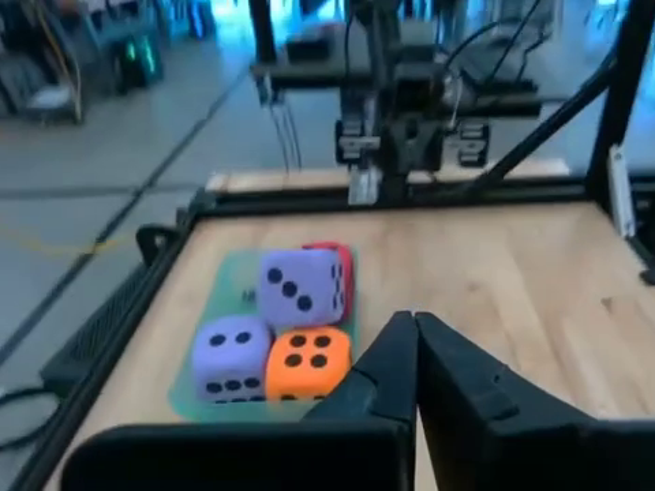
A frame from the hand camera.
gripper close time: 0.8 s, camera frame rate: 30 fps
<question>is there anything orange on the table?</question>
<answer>yes, there's an orange cube on the table.</answer>
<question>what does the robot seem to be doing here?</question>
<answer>it looks like it's picking up dice or placing them on a teal plate.</answer>
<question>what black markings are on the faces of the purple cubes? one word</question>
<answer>dots</answer>
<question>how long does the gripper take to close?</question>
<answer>the gripper takes 0.8 s to close.</answer>
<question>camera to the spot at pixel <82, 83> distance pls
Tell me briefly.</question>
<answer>The spot at pixel <82, 83> appears at a camera distance of 423.9 centimeters.</answer>
